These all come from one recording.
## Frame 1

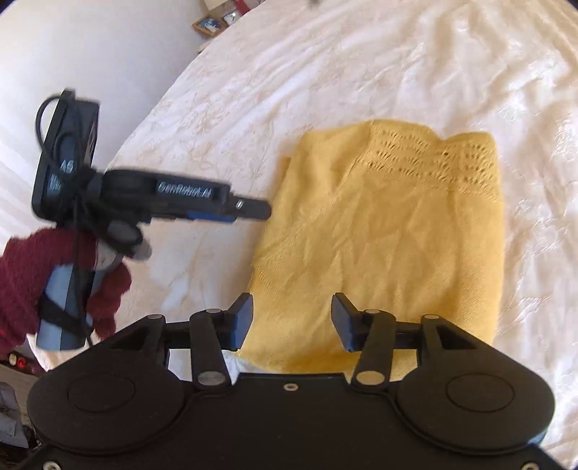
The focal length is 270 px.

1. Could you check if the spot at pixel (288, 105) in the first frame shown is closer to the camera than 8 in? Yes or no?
No.
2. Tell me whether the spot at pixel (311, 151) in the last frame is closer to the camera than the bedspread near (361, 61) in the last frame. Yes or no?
Yes.
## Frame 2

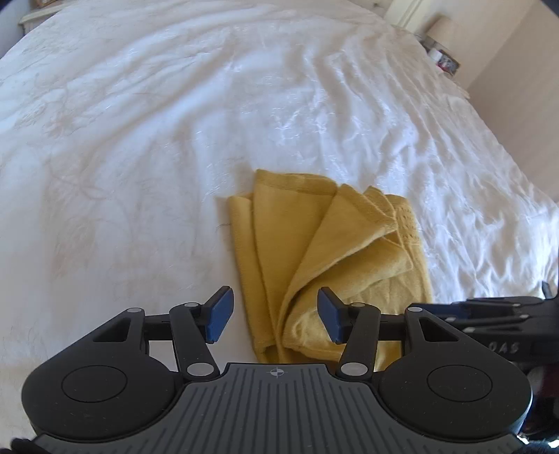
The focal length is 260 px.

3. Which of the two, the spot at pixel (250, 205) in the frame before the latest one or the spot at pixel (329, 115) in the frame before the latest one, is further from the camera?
spot at pixel (329, 115) in the frame before the latest one
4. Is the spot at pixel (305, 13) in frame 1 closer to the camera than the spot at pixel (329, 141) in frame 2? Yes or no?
No.
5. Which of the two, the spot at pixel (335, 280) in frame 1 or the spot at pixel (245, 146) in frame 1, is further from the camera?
spot at pixel (245, 146) in frame 1
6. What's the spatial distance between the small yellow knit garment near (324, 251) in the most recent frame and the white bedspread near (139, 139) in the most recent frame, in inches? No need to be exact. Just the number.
9
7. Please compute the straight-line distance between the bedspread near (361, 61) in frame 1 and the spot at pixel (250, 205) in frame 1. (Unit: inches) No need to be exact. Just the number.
12
